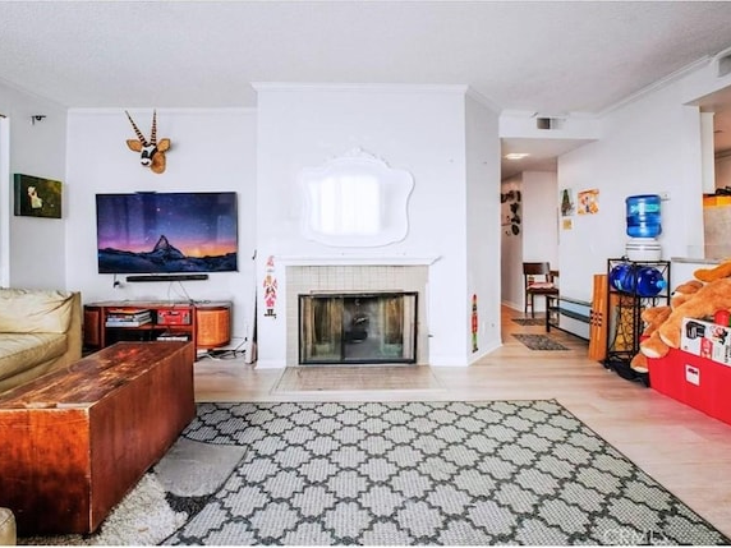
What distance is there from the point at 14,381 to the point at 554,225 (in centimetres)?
725

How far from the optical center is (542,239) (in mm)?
7079

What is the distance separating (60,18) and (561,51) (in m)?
3.57

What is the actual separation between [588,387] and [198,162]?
4.39 meters

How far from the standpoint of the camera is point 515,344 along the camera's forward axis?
4.86m

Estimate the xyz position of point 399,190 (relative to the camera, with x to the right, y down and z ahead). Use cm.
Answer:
(33, -80, 399)

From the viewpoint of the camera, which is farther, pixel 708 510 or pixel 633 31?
pixel 633 31

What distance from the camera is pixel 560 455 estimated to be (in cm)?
230

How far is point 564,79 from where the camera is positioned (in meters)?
3.81

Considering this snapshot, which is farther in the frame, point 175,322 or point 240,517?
point 175,322

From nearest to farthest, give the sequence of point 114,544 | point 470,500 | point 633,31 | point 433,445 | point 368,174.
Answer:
point 114,544
point 470,500
point 433,445
point 633,31
point 368,174

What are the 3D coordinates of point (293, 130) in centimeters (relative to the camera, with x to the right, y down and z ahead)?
(-69, -136, 395)

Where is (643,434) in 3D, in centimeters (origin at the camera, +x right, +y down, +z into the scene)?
(171, 99, 255)

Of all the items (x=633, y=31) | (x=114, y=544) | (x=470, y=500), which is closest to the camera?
(x=114, y=544)

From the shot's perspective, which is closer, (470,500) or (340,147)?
(470,500)

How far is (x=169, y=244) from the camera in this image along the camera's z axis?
447cm

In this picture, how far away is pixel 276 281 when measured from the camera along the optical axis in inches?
157

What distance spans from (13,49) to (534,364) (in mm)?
5147

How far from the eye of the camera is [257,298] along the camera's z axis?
4024 mm

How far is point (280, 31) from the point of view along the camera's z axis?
2.90 metres

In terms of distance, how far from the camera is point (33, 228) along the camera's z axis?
415cm

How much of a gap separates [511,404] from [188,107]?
14.0ft

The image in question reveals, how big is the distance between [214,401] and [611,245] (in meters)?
4.39
